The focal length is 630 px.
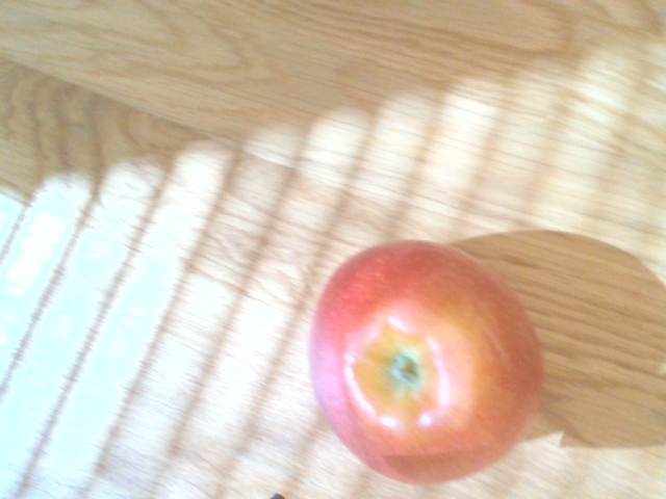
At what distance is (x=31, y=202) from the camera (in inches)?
9.30

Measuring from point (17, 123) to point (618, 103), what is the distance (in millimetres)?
225

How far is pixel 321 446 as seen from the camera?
217 millimetres

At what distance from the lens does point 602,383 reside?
215mm

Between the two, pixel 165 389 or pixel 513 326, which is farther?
pixel 165 389

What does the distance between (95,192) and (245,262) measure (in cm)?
6.2

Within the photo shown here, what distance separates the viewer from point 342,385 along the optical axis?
0.166 m

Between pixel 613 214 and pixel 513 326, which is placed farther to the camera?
pixel 613 214

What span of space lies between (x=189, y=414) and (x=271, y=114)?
4.44 inches

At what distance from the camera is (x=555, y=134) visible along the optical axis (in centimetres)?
23.2

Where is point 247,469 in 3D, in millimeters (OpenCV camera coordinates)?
(-30, 77, 217)

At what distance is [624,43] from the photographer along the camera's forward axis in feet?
0.776

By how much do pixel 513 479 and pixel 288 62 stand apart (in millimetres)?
169

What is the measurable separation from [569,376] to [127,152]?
0.178 meters

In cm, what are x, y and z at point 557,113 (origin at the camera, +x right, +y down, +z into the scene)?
(8.2, -4.8, 23.3)

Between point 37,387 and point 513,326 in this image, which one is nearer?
point 513,326

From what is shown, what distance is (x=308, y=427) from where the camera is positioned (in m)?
0.218

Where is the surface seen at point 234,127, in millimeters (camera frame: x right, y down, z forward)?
(-38, -44, 238)

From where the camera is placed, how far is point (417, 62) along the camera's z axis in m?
0.239

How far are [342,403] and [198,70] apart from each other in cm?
14.4

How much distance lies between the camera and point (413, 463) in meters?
0.163
